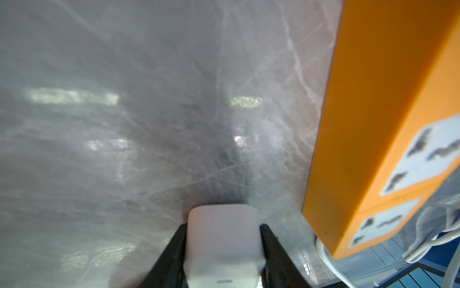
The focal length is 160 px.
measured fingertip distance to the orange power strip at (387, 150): 0.08 m.
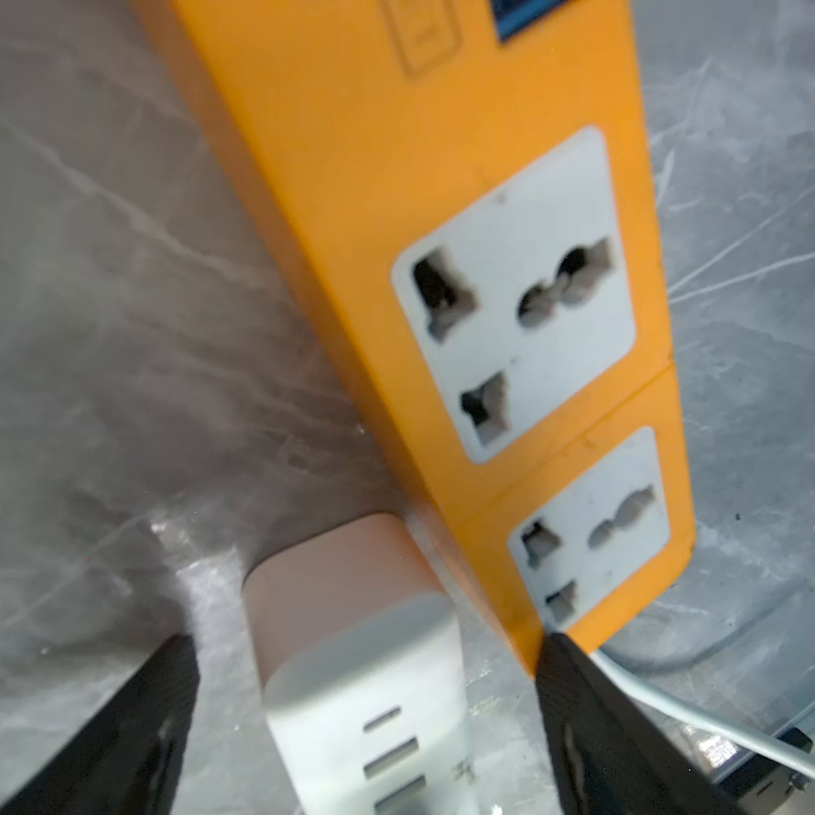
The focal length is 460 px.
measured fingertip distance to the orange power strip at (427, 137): 0.09 m.
